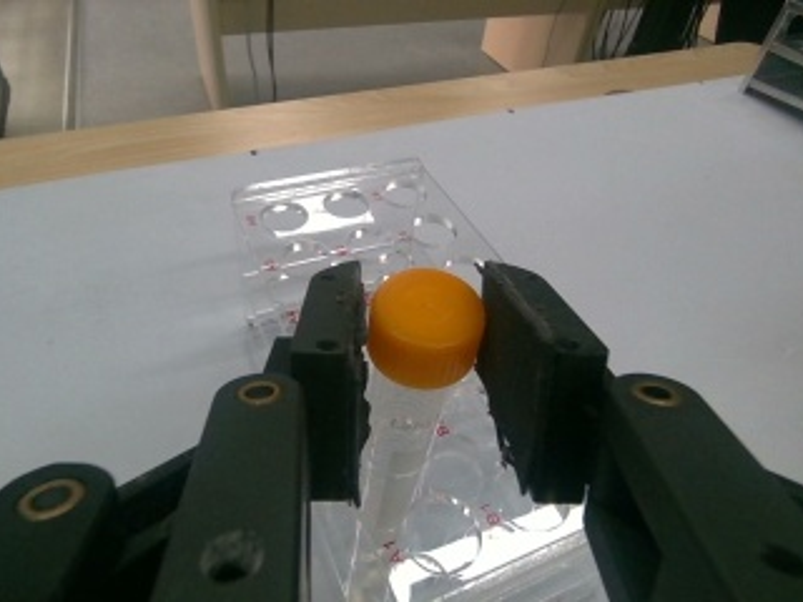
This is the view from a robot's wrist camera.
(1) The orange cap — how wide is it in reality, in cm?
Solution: 1.8 centimeters
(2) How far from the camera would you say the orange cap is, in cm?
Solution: 8.7 centimeters
